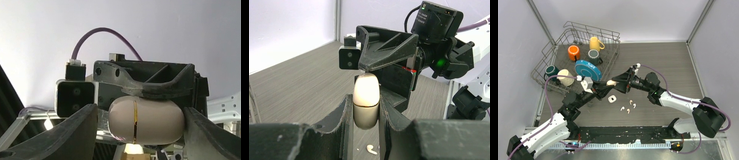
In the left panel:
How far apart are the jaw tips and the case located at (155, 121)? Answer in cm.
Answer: 2.4
